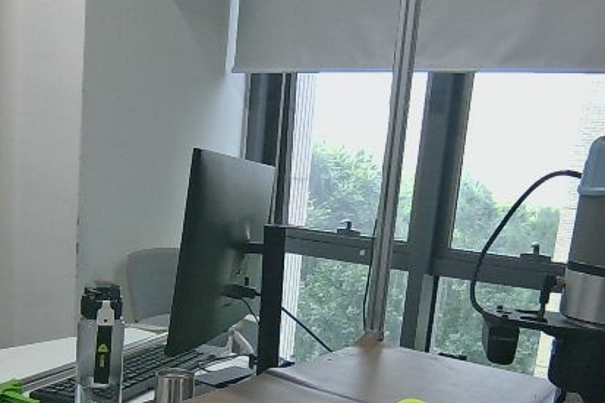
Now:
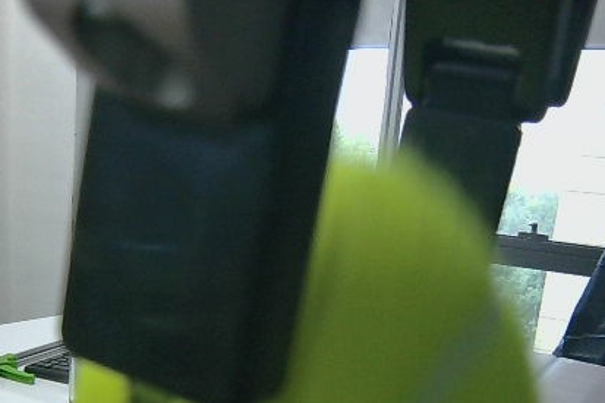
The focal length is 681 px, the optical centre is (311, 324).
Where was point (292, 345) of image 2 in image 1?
moved
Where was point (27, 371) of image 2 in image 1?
[32, 397]
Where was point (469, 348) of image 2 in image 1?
moved
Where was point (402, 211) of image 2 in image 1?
moved
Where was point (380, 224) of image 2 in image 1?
moved
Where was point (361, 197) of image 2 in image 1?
moved
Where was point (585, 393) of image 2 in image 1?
out of view
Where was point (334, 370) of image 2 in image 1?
moved
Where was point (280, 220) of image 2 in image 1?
moved
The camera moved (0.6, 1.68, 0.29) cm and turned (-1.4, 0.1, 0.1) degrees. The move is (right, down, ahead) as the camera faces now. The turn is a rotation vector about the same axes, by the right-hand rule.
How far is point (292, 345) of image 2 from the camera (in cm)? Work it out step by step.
In image 1: it moved, so can't triangulate
Depth ≈ 10.8 cm
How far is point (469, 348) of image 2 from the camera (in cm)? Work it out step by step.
In image 1: it moved, so can't triangulate
Depth ≈ 12.3 cm
